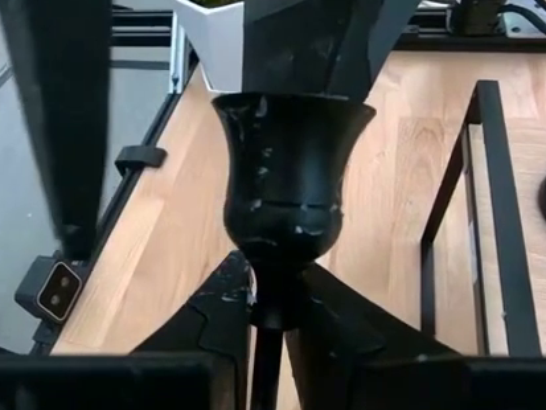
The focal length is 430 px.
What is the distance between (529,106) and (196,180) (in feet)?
1.245

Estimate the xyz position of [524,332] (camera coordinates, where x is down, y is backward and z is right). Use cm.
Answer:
(4.9, -17.7, 9.5)

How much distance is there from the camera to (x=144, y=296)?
1.307 feet

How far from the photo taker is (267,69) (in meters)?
0.094

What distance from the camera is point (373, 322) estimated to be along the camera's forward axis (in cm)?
7.0

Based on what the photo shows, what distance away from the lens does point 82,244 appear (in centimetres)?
6.4

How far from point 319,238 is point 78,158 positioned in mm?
48

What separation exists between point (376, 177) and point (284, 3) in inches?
15.18

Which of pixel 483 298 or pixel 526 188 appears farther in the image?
pixel 526 188

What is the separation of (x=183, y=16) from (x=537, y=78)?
416 mm

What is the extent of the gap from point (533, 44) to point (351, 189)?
0.314m

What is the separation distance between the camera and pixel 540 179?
0.861 feet

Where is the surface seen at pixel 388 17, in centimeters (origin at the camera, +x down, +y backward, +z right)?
(-3.6, -8.5, 2.2)

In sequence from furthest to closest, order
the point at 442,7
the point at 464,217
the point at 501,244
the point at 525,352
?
the point at 442,7 → the point at 464,217 → the point at 501,244 → the point at 525,352

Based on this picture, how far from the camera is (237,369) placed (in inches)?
2.47

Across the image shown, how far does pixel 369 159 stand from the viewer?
0.480m

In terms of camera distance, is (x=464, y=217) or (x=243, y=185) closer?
(x=243, y=185)

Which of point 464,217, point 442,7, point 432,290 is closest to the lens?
point 432,290

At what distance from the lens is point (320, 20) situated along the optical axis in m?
0.084

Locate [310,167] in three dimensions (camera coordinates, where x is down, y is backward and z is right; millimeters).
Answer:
(-7, -84, 7)

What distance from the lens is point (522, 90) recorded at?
1.714 ft

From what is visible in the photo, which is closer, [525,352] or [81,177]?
[81,177]
